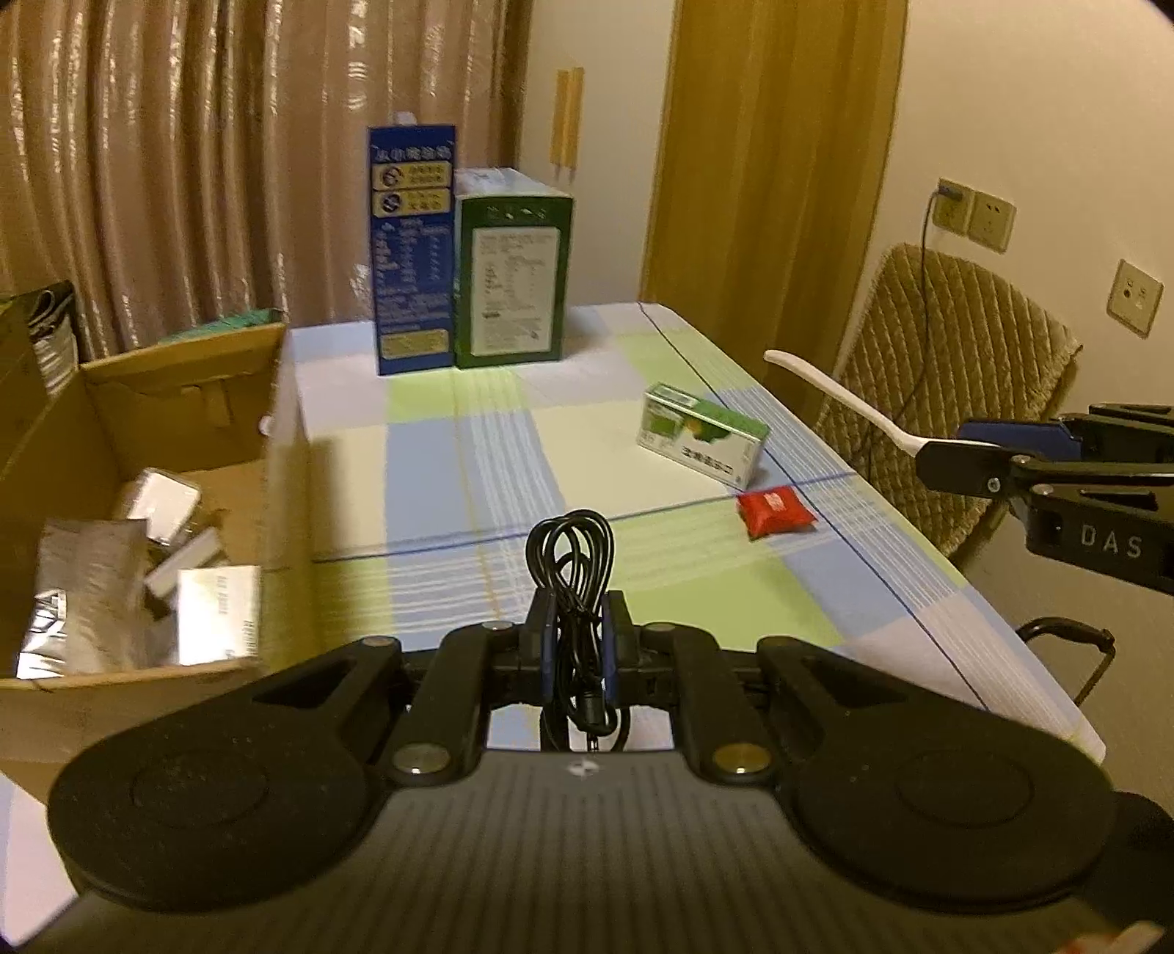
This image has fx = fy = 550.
required jaw opening for the red sachet at <775, 512> (centimeters) ... 4.1
more remote of the dark green box at <512, 279> and the checked tablecloth at <441, 470> ... dark green box
